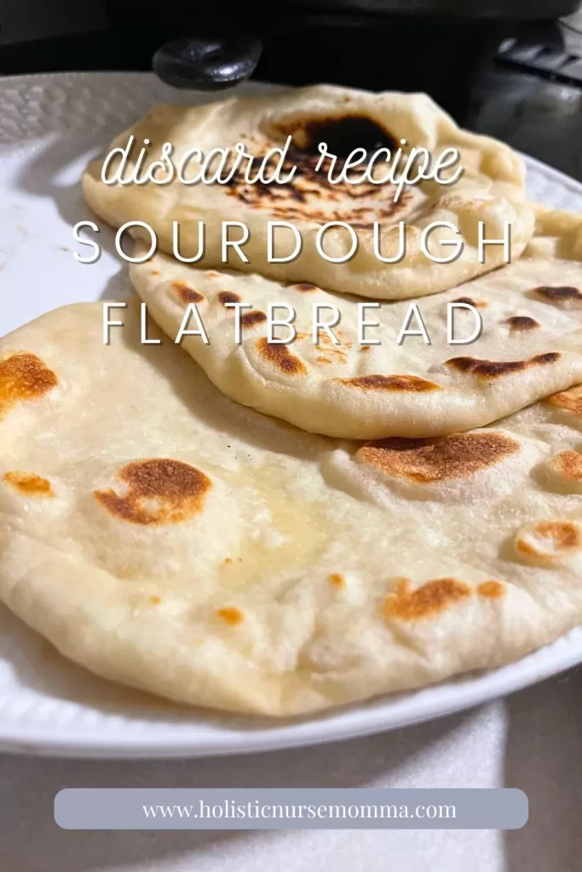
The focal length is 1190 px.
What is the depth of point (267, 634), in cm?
32.3
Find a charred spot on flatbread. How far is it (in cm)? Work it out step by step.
Pixel: (438, 456)
Edges: (363, 461), (518, 449)
Apparent size = √((518 − 363)² + (461 − 449)²) = 155 px
Actual size ≈ 4.8 cm
Depth = focal length × actual size / apparent size = 1190 × 4.8 / 155 = 36.9 cm
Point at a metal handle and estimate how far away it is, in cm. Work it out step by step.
Pixel: (208, 61)
Edges: (152, 67), (260, 55)
Apparent size = √((260 − 152)² + (67 − 55)²) = 109 px
Actual size ≈ 4.4 cm
Depth = focal length × actual size / apparent size = 1190 × 4.4 / 109 = 48.0 cm
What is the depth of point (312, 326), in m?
0.407
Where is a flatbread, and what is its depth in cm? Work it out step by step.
Pixel: (320, 196)
Edges: (89, 169), (530, 210)
Apparent size = √((530 − 89)² + (210 − 169)²) = 443 px
Actual size ≈ 17.6 cm
Depth = focal length × actual size / apparent size = 1190 × 17.6 / 443 = 47.3 cm
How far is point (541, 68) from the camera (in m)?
0.596
